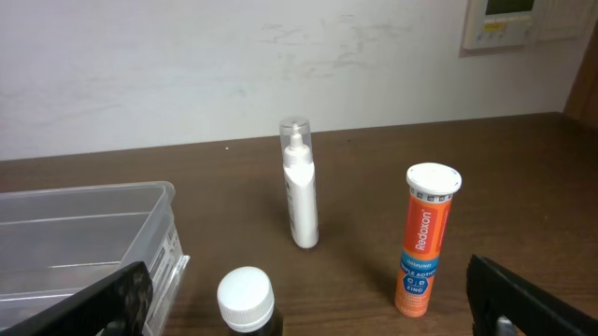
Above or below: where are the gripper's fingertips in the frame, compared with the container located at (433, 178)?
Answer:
The gripper's fingertips appear below the container located at (433, 178) in the frame.
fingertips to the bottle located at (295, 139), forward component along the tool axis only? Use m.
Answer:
0.208 m from the fingertips.
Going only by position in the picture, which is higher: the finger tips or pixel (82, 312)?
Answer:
The finger tips are higher in the picture.
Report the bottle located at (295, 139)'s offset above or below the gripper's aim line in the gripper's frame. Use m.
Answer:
The up/down offset of the bottle located at (295, 139) from the tool axis, in the tool frame, is 0.027 m down.
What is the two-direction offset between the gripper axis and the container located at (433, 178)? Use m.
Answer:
Shift 0.091 m to the right and 0.020 m down.
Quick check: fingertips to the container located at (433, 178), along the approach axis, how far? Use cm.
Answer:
About 11.0 cm.
